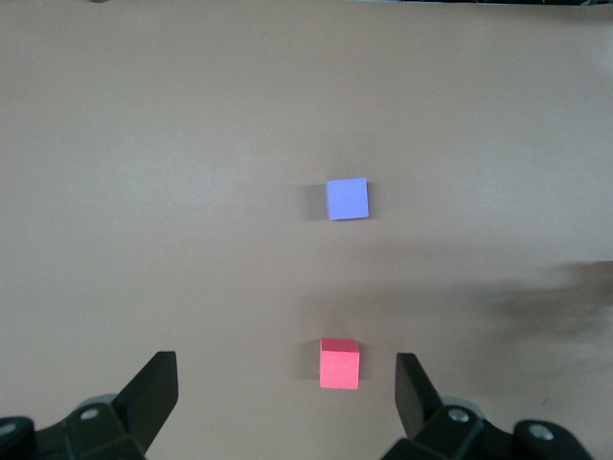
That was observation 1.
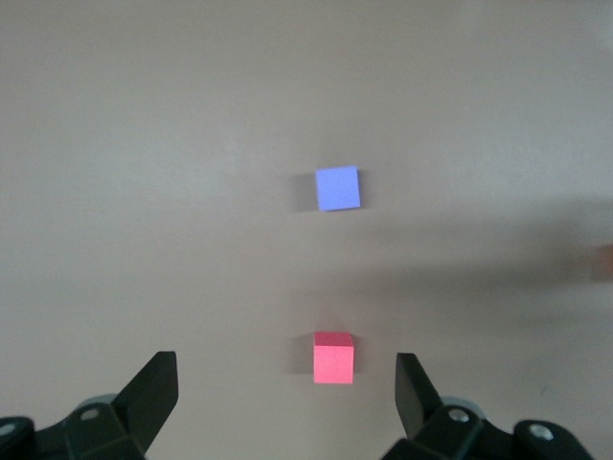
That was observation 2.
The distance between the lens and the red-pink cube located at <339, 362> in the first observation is 60 centimetres.
